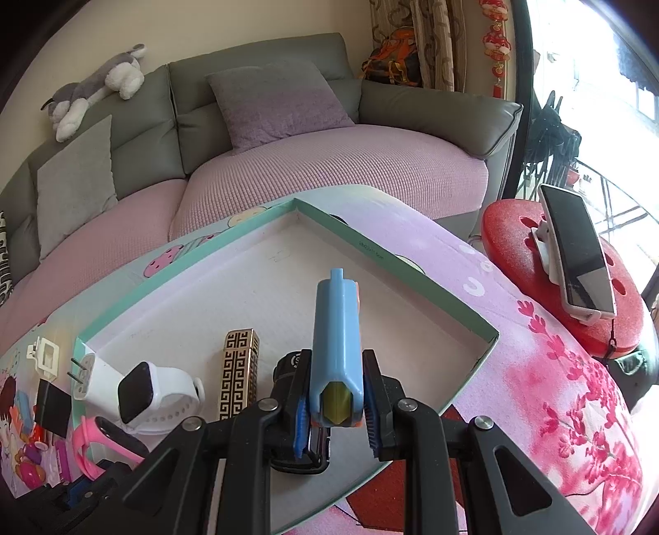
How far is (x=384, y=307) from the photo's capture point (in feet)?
0.602

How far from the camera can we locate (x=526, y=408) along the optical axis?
4.46 inches

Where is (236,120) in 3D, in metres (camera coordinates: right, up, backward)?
(-0.289, 0.505, -0.588)

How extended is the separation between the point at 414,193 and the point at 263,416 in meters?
0.524

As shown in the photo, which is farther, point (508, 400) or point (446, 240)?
point (446, 240)

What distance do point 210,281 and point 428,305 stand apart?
194 millimetres

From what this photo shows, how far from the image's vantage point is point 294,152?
0.517 metres

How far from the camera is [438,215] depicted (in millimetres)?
560

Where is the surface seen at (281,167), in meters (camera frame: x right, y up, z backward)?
(-0.103, 0.241, -0.447)

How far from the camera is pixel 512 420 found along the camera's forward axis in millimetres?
111

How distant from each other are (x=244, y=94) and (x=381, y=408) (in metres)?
0.871

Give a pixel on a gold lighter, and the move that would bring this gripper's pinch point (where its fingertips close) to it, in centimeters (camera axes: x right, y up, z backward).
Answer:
(239,371), offset (-5.9, -1.3, -1.3)

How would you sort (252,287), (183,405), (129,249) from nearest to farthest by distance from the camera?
(183,405) < (252,287) < (129,249)

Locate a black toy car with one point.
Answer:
(286, 366)

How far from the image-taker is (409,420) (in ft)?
0.227

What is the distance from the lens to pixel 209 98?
0.641 m

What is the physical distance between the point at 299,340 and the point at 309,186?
1.053 ft

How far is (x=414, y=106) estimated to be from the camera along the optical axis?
2.175 feet

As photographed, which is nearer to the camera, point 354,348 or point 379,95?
point 354,348

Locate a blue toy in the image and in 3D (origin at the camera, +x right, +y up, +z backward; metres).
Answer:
[336, 342], at (0.001, -0.019, -0.093)
